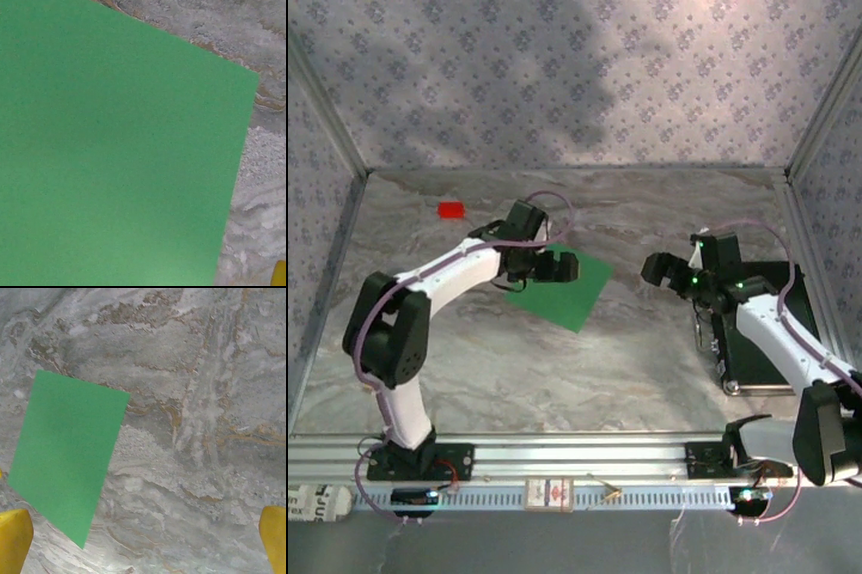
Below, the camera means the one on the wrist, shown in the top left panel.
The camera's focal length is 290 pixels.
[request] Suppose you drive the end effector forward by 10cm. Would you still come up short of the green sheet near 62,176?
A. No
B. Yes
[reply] A
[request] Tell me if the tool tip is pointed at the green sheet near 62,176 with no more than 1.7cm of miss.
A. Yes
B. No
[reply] B
